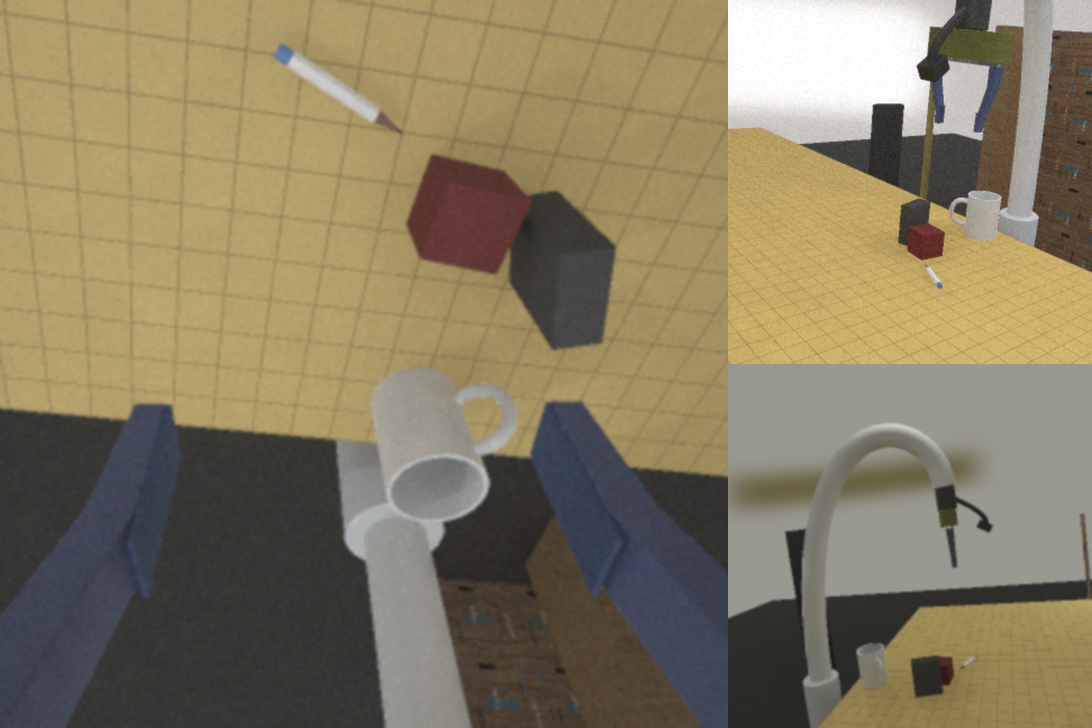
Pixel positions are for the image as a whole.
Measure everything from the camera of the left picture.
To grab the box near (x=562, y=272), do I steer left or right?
right
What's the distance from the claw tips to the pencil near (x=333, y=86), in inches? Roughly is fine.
approx. 10 inches
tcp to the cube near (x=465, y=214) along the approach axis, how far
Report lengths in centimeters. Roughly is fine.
approx. 22 centimeters
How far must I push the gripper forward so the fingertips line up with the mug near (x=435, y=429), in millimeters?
approx. 197 millimeters
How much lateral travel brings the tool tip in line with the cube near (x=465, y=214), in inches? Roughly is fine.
right: 3 inches
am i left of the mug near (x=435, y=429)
yes
